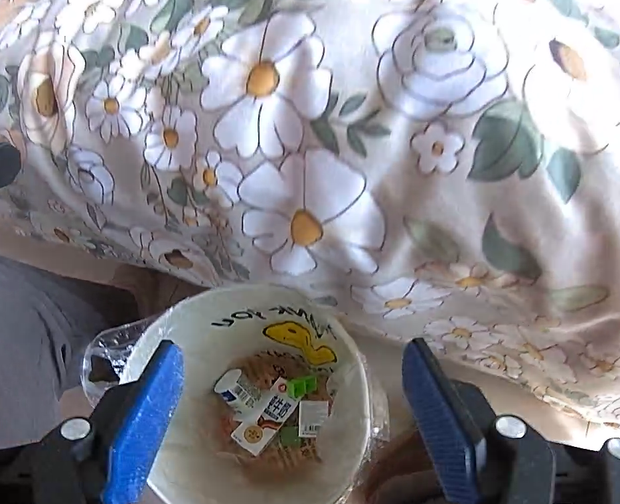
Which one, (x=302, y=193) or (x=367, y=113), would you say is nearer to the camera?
(x=367, y=113)

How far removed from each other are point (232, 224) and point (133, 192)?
0.255 ft

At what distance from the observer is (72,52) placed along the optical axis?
22.1 centimetres

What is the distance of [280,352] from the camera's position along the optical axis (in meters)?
0.561

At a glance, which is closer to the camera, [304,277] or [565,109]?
[565,109]

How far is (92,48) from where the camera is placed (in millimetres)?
219

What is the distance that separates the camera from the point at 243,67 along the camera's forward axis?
0.186m

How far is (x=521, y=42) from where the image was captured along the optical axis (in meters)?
0.150

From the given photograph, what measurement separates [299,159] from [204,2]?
12.1 cm

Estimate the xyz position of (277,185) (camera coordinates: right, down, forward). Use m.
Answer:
(-0.016, -0.032, 0.196)

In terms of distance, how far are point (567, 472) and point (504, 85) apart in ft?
0.474

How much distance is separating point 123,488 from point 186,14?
23.7cm

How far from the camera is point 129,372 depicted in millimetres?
364

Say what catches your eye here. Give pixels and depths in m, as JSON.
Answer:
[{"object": "trash bin", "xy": [189, 484], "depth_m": 0.363}]

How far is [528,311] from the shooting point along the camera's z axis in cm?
19.2

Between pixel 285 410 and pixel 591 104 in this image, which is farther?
pixel 285 410

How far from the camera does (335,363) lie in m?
0.471

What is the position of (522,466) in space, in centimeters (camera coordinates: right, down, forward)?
(4.2, 4.1, 6.3)
